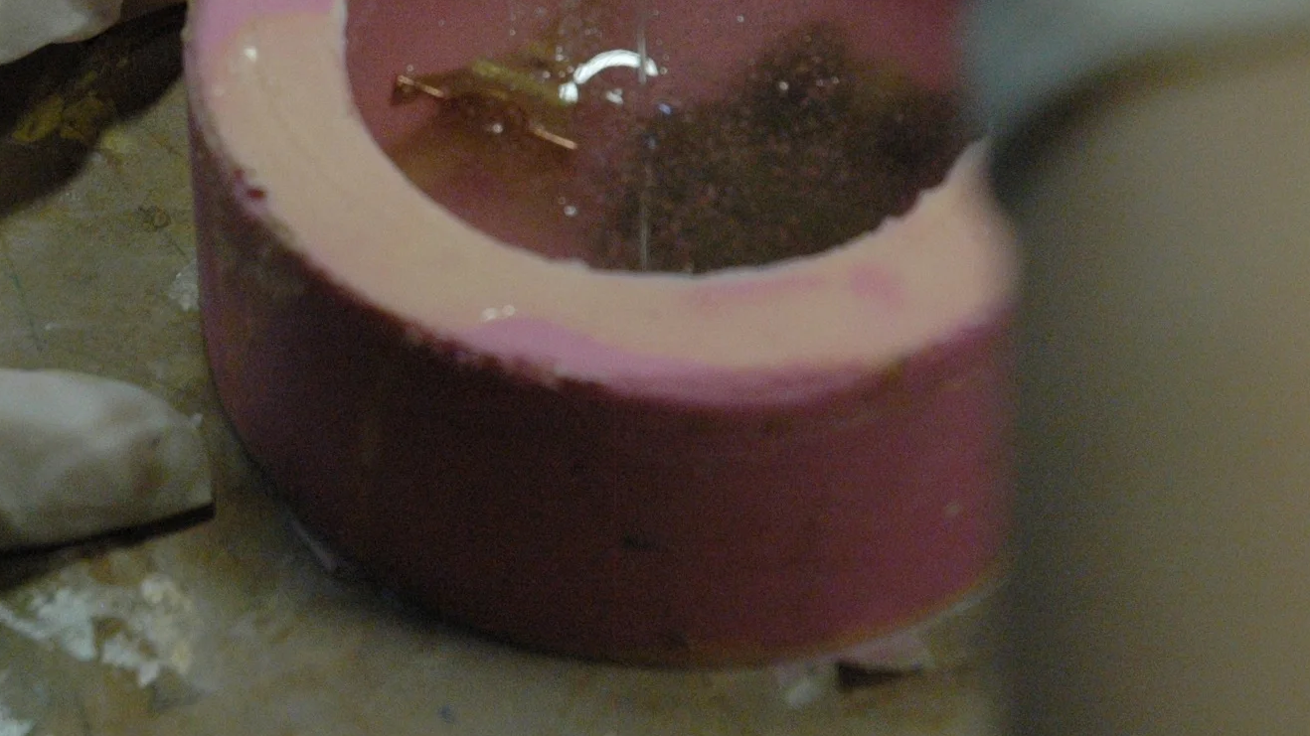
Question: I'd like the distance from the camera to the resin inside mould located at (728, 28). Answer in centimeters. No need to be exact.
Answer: I'd estimate 40 cm.

